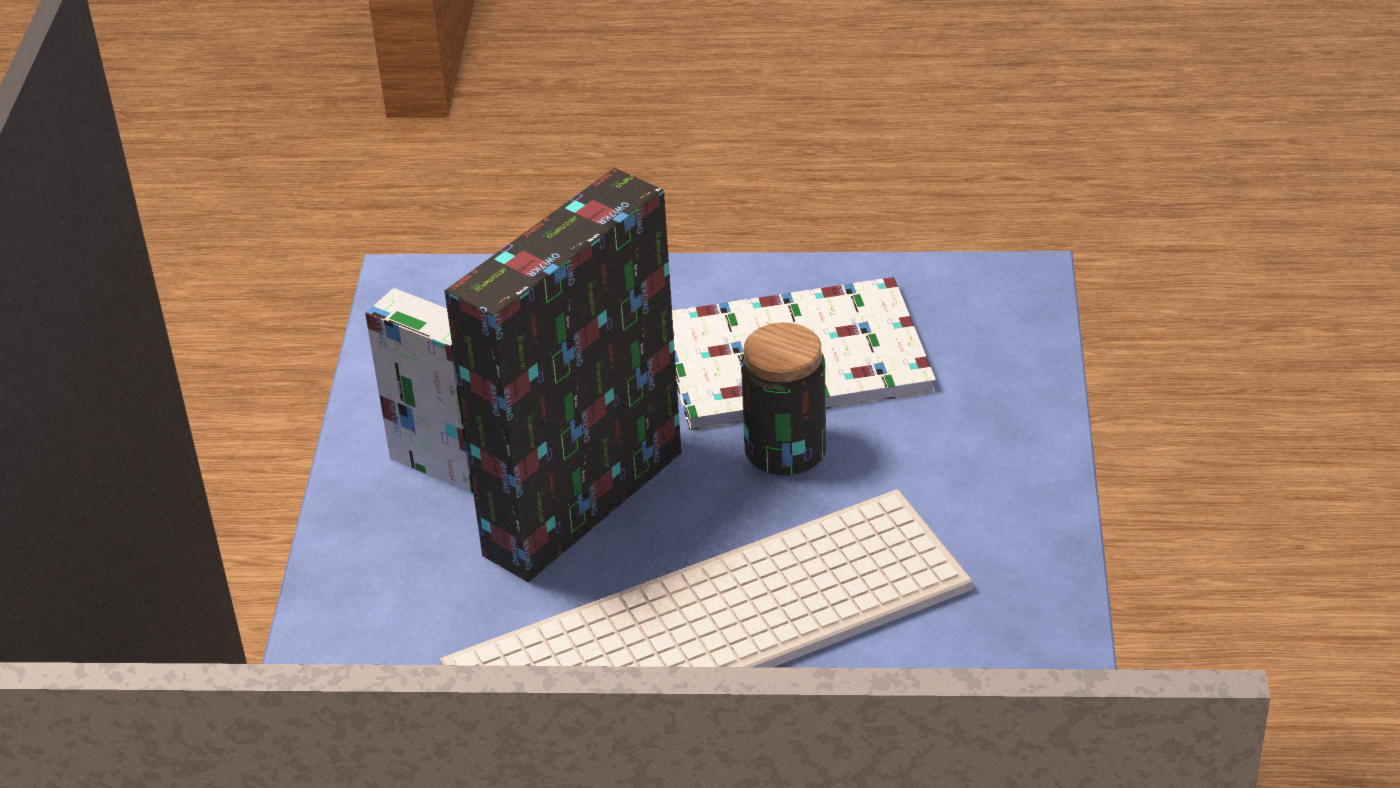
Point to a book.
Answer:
(847, 330)

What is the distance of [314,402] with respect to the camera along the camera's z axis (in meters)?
3.66

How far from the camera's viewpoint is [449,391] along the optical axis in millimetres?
2123

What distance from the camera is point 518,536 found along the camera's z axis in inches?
81.70

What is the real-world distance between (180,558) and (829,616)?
882 mm

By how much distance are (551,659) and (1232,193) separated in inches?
88.21

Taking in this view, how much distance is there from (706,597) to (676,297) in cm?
42.9

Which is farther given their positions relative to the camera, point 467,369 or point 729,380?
point 729,380

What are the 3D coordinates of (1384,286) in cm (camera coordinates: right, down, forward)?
(105.1, -16.5, 375.7)

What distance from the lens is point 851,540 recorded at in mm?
2106

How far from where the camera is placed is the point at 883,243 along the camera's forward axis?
12.778 feet

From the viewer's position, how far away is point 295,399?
144.41 inches

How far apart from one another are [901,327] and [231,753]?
1.08m

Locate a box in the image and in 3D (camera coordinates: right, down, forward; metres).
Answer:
(567, 371), at (-0.110, -0.019, 2.026)

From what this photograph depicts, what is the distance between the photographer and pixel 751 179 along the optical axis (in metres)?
4.04

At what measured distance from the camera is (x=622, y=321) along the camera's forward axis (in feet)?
6.76

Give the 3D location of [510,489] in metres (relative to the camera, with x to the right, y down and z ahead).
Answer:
(-0.158, 0.080, 2.042)

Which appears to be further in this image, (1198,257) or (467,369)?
(1198,257)

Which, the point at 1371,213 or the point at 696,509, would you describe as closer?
the point at 696,509
